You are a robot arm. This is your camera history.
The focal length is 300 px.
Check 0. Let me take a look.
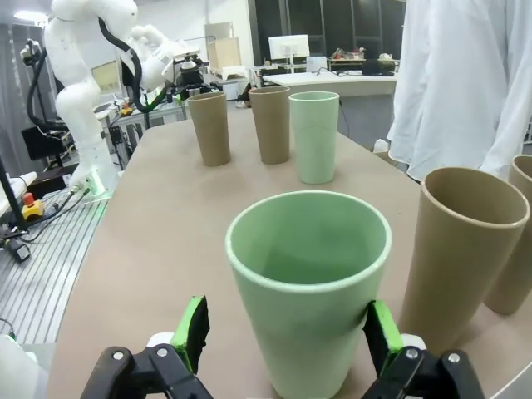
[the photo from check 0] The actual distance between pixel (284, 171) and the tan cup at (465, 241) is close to forty-eight centimetres.
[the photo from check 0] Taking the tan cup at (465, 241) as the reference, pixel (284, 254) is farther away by six centimetres.
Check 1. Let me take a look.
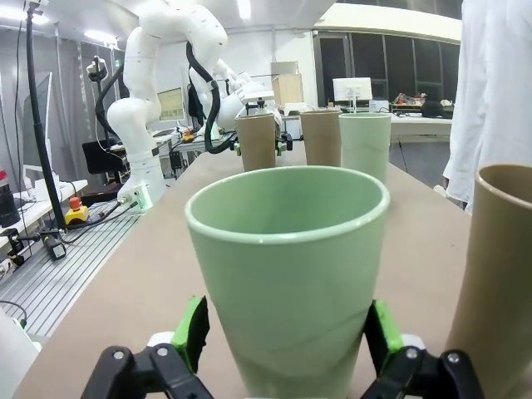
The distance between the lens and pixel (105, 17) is three hundred eighteen centimetres.
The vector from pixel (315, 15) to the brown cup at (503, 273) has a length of five hundred sixty-nine centimetres.
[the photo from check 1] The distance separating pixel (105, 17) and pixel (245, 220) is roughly four hundred sixty-seven centimetres.
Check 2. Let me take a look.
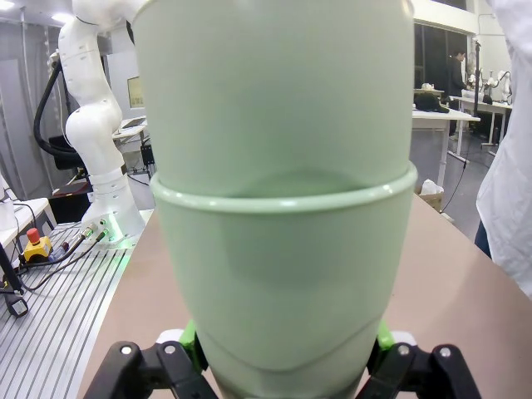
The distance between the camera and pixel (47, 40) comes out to three hundred three centimetres.
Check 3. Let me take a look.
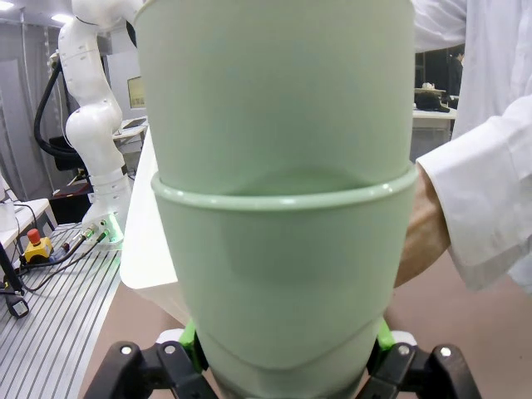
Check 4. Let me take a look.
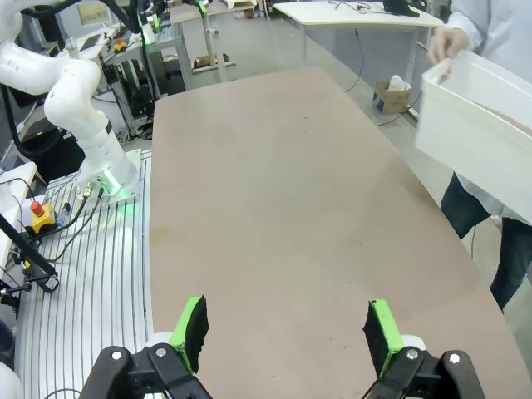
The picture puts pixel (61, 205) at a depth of eighty-five centimetres.
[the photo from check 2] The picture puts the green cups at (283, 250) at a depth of six centimetres.
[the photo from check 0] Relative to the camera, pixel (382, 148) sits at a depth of two hundred forty-six centimetres.
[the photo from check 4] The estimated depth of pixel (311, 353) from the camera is forty-two centimetres.
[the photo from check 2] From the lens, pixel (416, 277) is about thirty-nine centimetres away.
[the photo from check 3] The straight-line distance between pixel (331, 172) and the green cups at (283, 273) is two centimetres.
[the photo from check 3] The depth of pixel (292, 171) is six centimetres.
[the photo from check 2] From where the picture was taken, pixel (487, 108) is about three hundred thirty-eight centimetres away.
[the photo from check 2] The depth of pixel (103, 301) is fifty-eight centimetres.
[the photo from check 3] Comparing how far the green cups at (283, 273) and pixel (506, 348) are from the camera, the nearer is the green cups at (283, 273).
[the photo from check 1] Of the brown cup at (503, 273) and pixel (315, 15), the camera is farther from pixel (315, 15).
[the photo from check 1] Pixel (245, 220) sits fourteen centimetres from the camera.
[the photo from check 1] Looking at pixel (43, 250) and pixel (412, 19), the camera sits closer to pixel (43, 250).
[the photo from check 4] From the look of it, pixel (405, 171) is sixty-four centimetres from the camera.
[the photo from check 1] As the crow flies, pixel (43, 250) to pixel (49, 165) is thirty-five centimetres.
